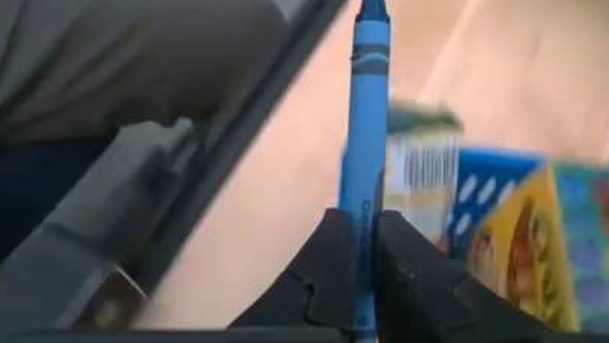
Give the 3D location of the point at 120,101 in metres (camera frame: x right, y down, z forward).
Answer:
(-0.185, -0.071, 0.502)

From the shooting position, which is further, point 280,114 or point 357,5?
point 357,5

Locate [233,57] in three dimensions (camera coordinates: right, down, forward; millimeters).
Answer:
(-77, -124, 538)

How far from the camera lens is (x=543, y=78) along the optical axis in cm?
25.5

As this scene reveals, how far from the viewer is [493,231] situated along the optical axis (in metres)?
0.154

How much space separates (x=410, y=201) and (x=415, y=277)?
0.067 m

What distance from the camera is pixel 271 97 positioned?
0.781 ft

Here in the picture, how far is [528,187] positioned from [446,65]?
5.48 inches

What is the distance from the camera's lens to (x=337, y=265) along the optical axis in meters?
0.078

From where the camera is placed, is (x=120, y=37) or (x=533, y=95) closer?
(x=533, y=95)

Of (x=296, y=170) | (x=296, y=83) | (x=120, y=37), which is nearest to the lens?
(x=296, y=170)

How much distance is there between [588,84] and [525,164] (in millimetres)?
120

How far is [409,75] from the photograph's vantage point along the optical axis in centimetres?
24.9

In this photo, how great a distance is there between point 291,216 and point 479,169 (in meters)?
0.081

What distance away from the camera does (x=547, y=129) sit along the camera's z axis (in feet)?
0.793

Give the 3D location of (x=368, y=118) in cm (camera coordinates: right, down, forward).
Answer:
(1.3, -1.1, 9.9)

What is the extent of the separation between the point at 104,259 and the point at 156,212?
43 mm

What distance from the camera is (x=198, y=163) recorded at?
21.7cm

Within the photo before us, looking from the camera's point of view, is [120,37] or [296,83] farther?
[120,37]

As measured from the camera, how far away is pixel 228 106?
23.3cm

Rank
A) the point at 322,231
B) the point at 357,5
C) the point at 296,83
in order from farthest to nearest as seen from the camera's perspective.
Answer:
the point at 357,5
the point at 296,83
the point at 322,231

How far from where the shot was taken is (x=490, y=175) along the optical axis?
17.3cm
